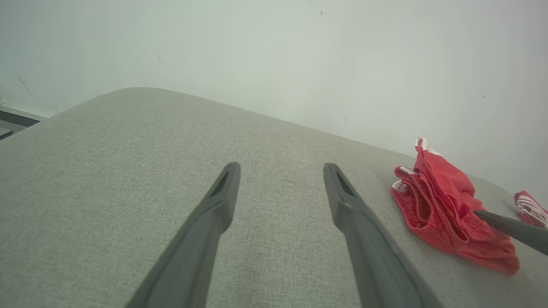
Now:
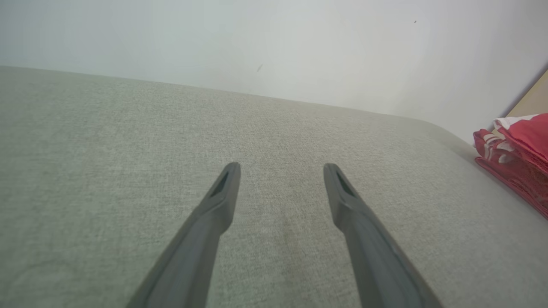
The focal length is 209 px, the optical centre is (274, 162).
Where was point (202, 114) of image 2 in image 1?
[324, 144]
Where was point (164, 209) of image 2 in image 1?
[319, 178]
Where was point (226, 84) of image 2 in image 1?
[324, 126]
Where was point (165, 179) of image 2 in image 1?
[316, 168]
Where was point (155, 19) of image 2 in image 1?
[292, 83]
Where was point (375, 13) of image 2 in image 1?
[452, 86]
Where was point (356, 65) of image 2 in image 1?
[431, 123]
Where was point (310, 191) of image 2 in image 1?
[380, 190]
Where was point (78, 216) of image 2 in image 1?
[292, 172]
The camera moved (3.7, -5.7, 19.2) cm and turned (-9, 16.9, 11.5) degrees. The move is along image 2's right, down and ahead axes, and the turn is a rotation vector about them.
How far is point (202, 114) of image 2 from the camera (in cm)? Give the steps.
In image 1: (324, 144)
Lens distortion: small
Corrected for the turn = (324, 144) rotated by (9, -16.9, -11.5) degrees = (254, 107)
Parallax in x = 254 - 202 = 52 px
Pixels from centre = 254 - 274 = -20 px
Depth = (focal length × move right - pixels from centre × move ahead) / parallax = (209 × 3.7 - (-20) × 19.2) / 52 = (773.3 - (-384)) / 52 = 1157.3 / 52 = 22.3 cm
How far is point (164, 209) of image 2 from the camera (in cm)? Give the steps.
In image 1: (319, 178)
Lens distortion: small
Corrected for the turn = (319, 178) rotated by (9, -16.9, -11.5) degrees = (256, 142)
Parallax in x = 256 - 164 = 92 px
Pixels from centre = 256 - 274 = -18 px
Depth = (focal length × move right - pixels from centre × move ahead) / parallax = (209 × 3.7 - (-18) × 19.2) / 92 = (773.3 - (-345.6)) / 92 = 1118.9 / 92 = 12.2 cm
